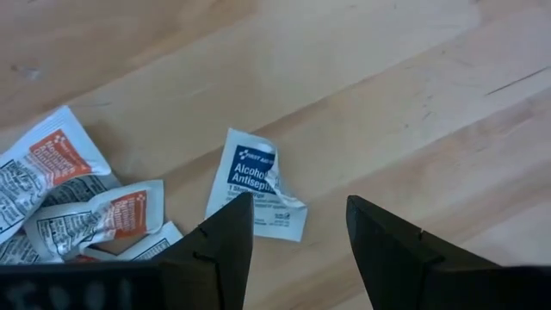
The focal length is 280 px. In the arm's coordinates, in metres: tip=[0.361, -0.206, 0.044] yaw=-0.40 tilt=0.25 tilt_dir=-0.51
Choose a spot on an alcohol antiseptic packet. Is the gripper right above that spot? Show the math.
Alcohol antiseptic packet: pixel (255, 186)
Going straight down, the gripper lands at: (284, 175)
Error right in the image ≈ -0.014 m
Error up in the image ≈ -0.003 m
Image right, in the arm's axes = (cos(yaw), sin(yaw)) = (cos(-0.40), sin(-0.40)) = (0.921, -0.389)
Image up, in the arm's axes = (-sin(yaw), cos(yaw)) = (0.389, 0.921)
Move = error right * image right + error up * image up = -0.014 * (0.921, -0.389) + (-0.003) * (0.389, 0.921) = (-0.014, 0.003) m
New position = tip + move = (0.361, -0.206) + (-0.014, 0.003) = (0.347, -0.203) m
Distance to move = sqrt((-0.014)^2 + 0.003^2) = 0.014 m
Lined up (within 0.02 m)? 0.014 < 0.02, so yes
